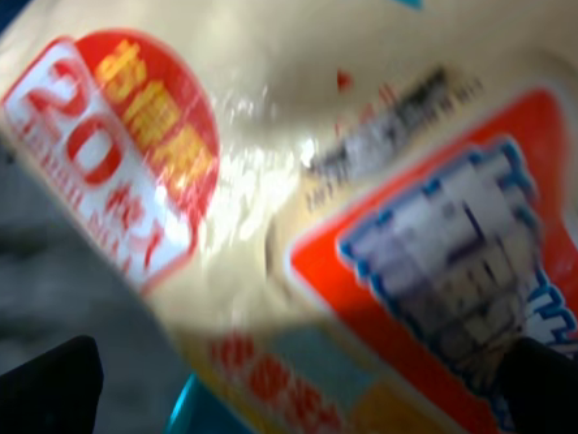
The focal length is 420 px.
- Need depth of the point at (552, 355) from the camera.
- about 8.0 cm
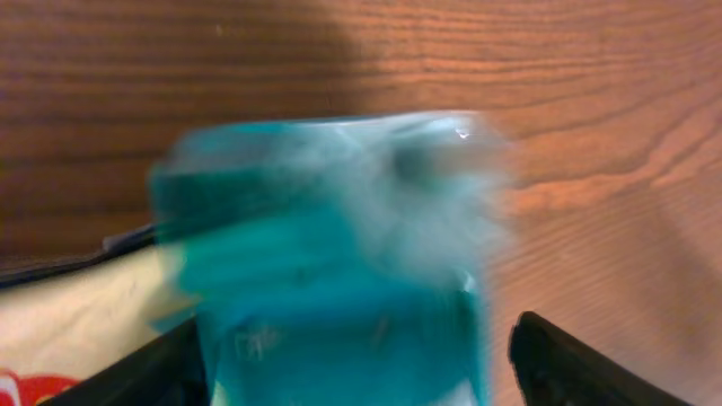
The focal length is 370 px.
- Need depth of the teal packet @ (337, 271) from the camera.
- about 15.2 cm
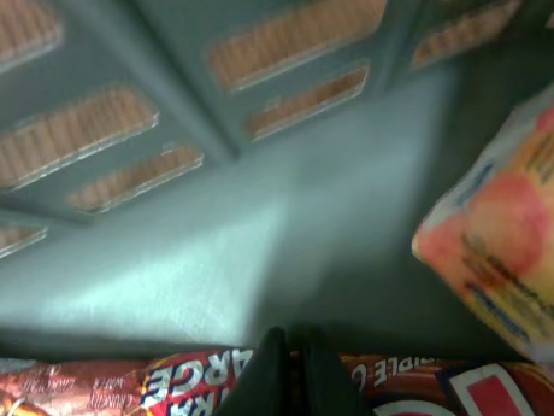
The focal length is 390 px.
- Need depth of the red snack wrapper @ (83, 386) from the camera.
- about 7.6 cm
